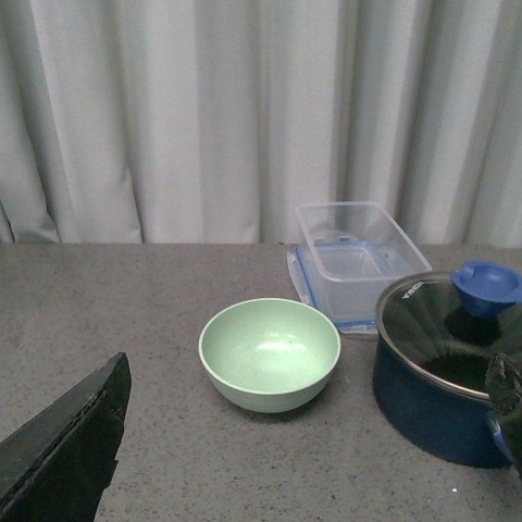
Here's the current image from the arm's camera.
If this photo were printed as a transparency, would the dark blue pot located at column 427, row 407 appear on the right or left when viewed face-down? Left.
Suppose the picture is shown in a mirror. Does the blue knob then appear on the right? No.
